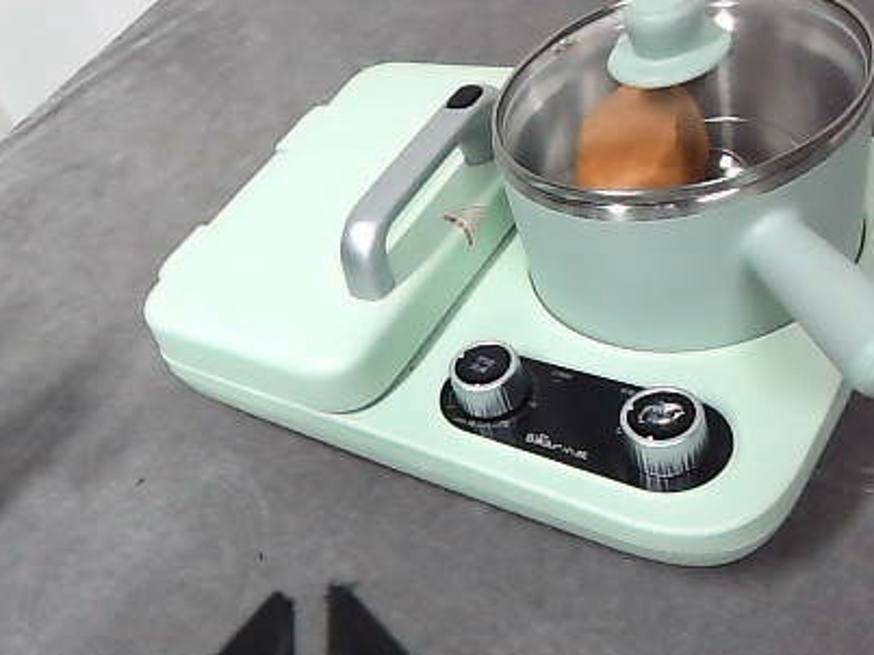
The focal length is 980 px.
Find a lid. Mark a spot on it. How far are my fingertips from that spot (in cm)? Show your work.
Where the fingertips would meet: at (313, 624), depth ≈ 12.3 cm
Lid: at (777, 55), depth ≈ 43.8 cm
Ahead = object depth - fingertip depth = 43.8 - 12.3 = 31.5 cm
Right of the fingertips ≈ 20.9 cm
Down from the fingertips ≈ -17.9 cm
Total distance = √(ahead² + right² + down²) = √(31.5² + 20.9² + (-17.9)²) = 41.8 cm
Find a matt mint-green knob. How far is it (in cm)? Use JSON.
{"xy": [671, 44], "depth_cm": 39.6}
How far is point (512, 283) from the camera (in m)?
0.51
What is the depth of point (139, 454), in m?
0.60
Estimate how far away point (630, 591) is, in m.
0.43
